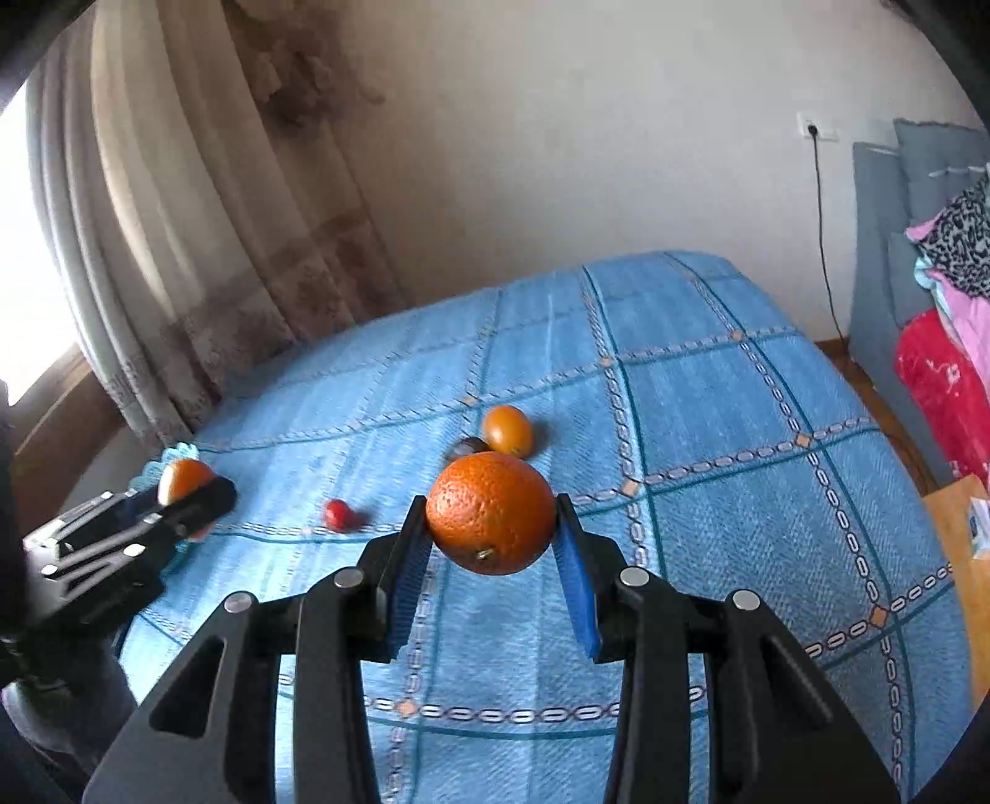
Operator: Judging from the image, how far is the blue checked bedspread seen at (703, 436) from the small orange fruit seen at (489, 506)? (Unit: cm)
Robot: ~18.9 centimeters
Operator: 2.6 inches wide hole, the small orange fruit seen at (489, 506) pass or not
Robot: yep
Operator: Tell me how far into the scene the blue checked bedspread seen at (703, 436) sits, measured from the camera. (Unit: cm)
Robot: ~22.4 centimeters
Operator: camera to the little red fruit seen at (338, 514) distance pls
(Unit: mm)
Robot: ~260 millimeters
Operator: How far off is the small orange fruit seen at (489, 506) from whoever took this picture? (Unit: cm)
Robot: ~9.8 centimeters
